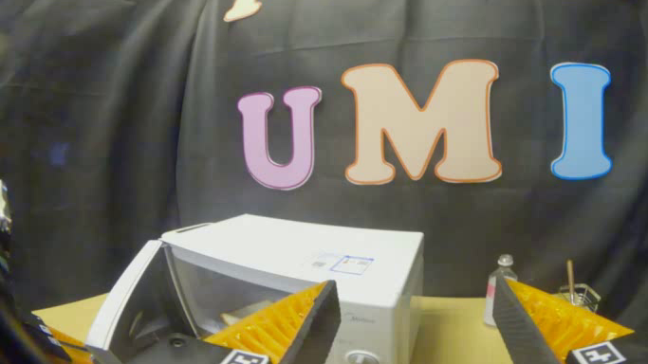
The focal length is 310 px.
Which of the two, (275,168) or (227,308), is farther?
(275,168)

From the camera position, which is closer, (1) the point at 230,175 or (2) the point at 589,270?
(2) the point at 589,270

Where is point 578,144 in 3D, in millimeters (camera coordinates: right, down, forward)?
(546, -85, 485)

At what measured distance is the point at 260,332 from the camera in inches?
4.34

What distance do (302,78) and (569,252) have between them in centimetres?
86.9

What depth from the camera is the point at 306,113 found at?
0.791 meters

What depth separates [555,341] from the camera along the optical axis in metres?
0.072

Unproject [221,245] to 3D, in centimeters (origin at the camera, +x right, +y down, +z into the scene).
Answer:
(-18.7, 12.5, 50.6)

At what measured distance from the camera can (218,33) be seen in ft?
3.234

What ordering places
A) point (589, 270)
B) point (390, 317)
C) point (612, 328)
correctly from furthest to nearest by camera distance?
point (589, 270) → point (390, 317) → point (612, 328)

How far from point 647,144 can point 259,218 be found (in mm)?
953

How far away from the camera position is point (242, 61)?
0.919 metres

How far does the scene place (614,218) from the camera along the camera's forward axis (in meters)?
0.456

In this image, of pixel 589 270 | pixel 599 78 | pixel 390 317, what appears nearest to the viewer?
pixel 390 317

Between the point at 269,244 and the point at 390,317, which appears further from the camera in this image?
the point at 269,244

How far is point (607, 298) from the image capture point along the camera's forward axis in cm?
47.9

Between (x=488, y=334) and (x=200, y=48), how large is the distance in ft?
4.491

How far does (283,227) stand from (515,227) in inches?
20.34

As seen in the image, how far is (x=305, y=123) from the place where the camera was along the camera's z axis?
79.7cm

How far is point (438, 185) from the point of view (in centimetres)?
65.1

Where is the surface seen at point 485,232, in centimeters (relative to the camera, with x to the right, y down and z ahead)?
(36.0, 14.1, 61.6)

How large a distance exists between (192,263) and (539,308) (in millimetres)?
546

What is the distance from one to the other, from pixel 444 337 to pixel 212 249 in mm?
478
